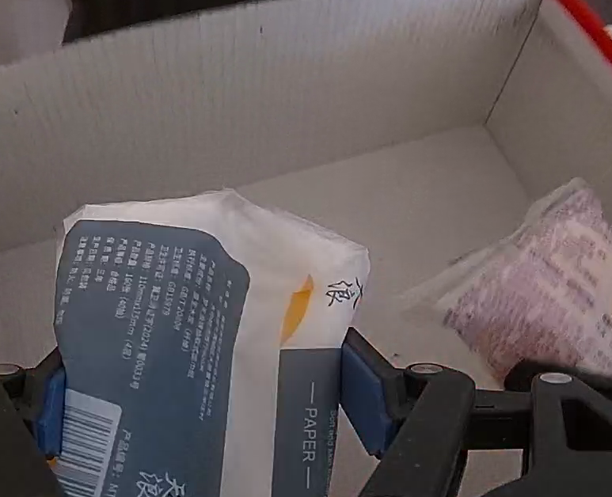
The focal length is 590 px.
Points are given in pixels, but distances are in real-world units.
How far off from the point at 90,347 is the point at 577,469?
3.56 inches

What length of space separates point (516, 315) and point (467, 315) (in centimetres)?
1.5

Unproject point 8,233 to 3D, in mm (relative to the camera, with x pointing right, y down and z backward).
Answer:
(-130, -5, -237)

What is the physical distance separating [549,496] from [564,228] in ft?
0.365

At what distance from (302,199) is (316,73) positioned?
0.069 metres

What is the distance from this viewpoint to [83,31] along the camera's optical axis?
776 mm

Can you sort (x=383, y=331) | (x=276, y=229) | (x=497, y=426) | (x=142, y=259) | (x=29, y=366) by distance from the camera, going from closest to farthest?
1. (x=497, y=426)
2. (x=142, y=259)
3. (x=276, y=229)
4. (x=29, y=366)
5. (x=383, y=331)

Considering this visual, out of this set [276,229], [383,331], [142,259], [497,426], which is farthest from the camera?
[383,331]

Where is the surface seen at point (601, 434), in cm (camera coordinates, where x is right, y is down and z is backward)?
(4.7, 2.9, -8.1)

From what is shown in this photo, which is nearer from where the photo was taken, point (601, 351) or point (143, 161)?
point (601, 351)

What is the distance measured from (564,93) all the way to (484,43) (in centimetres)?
4.5

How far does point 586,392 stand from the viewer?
0.298ft

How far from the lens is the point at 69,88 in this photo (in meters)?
0.186

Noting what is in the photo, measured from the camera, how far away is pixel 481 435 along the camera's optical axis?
9.8cm

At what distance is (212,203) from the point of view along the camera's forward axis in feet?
0.466

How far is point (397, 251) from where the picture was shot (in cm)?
27.8

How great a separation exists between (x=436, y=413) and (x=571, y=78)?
21.1cm

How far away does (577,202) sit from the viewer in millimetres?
166

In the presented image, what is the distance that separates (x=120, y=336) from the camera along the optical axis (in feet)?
0.377

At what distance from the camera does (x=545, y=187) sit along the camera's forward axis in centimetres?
28.9

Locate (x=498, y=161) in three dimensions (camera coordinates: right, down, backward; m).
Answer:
(0.106, -0.045, -0.311)

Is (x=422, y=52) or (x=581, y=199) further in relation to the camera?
(x=422, y=52)

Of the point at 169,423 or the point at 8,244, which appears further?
the point at 8,244
